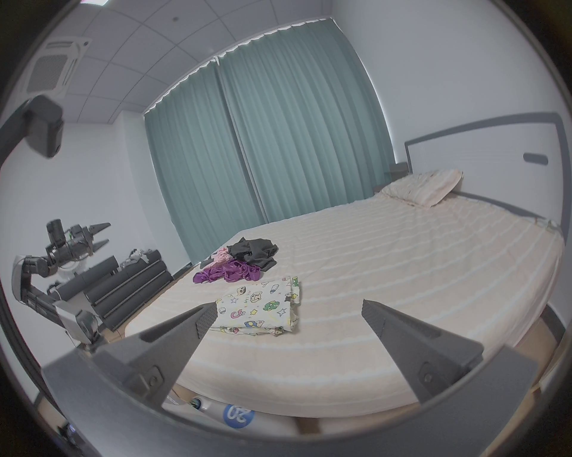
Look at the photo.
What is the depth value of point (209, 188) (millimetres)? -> 1946 mm
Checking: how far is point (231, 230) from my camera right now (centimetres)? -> 209.3 cm
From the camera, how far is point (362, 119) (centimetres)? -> 141.5 cm
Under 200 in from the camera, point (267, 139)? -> yes
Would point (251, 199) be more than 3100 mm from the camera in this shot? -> no
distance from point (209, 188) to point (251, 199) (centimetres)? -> 64.4 cm
